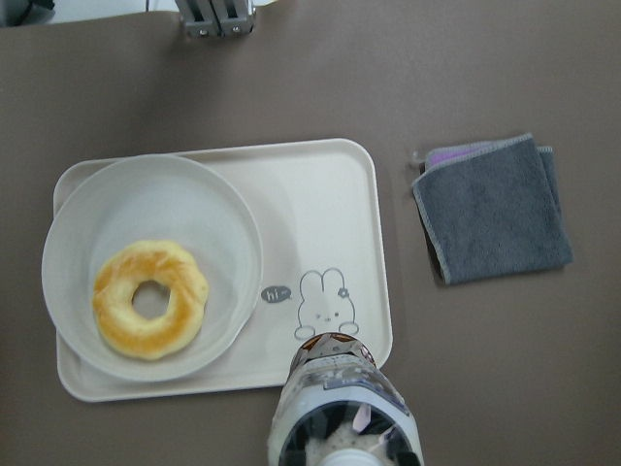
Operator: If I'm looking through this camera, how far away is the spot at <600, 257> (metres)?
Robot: Approximately 0.43 metres.
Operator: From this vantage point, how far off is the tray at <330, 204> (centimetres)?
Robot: It's about 43 centimetres away.
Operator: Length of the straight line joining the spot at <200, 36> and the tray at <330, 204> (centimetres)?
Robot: 21 centimetres or so.
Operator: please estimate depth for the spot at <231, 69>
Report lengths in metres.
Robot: Somewhere near 0.45 metres.
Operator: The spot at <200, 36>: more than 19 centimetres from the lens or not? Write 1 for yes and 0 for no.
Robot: 1
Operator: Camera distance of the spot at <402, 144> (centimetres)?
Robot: The depth is 44 centimetres.
